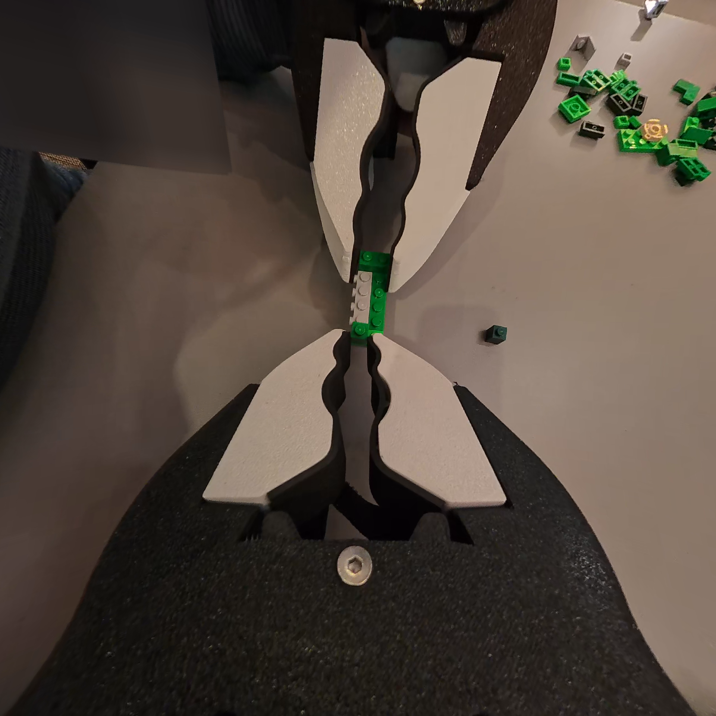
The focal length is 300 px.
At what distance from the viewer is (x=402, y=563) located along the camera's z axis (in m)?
0.050

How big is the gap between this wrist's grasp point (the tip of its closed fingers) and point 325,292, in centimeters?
5.7

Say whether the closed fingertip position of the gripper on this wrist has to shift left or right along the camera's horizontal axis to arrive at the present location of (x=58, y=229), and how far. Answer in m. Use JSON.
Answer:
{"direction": "left", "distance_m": 0.191}

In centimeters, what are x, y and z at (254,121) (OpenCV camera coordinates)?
(-7.3, -16.9, 21.4)

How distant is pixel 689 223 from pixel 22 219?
40.9cm

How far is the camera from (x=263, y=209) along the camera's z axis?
199 millimetres

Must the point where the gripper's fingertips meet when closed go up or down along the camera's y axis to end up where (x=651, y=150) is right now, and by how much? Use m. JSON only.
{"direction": "up", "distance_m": 0.137}

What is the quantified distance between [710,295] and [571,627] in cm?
25.6

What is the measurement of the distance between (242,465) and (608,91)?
34.8 centimetres

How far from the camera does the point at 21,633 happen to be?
14.5 cm

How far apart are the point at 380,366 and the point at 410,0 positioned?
12.7 cm

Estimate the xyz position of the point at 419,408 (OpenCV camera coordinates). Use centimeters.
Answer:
(1.8, 1.4, 8.6)

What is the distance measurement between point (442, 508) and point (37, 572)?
8.41 inches

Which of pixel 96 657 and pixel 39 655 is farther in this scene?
pixel 39 655

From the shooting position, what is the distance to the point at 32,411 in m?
0.168

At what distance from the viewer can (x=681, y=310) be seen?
0.620ft

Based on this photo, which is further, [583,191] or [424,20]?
[583,191]

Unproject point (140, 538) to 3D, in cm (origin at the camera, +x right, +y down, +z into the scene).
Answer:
(-4.1, 3.4, 5.6)

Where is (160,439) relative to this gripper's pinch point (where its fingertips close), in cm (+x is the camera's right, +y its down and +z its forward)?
(-11.0, 5.5, 2.3)

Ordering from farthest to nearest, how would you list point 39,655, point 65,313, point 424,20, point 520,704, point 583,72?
1. point 583,72
2. point 65,313
3. point 39,655
4. point 424,20
5. point 520,704

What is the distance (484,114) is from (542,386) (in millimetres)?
140

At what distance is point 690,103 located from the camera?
222 mm

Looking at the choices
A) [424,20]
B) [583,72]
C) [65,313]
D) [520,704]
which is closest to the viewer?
[520,704]

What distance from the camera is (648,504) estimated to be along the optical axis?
164 millimetres

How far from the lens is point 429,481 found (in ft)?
0.219

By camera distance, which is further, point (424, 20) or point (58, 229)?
point (58, 229)

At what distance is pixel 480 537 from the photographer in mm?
57
